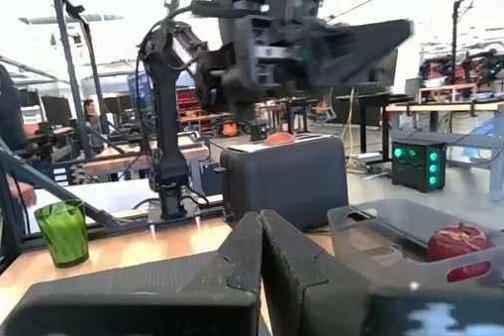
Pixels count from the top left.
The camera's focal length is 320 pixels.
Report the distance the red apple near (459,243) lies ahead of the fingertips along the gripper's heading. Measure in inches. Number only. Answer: 8.7
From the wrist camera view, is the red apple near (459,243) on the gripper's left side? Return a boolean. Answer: False
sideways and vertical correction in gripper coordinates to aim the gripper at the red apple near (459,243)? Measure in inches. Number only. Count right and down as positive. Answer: 10.3, 5.6
